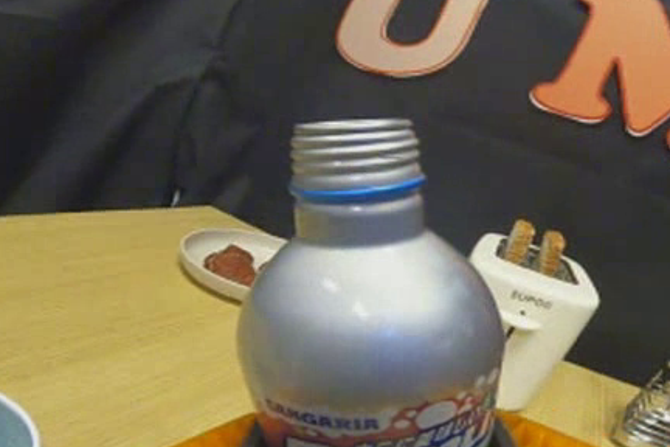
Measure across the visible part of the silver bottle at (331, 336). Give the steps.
Actual size: about 6.0 cm
Opposite edges: (238, 324), (500, 359)
Size in the image = sqrt((500 - 238)^2 + (359 - 324)^2) = 264 px
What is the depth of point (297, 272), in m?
0.11
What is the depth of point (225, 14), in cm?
78.8
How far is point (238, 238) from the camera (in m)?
0.66
